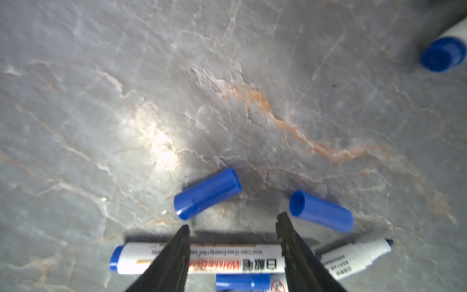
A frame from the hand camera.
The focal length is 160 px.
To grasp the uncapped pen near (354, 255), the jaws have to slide right.
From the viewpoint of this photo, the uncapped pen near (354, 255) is 10.7 centimeters away.
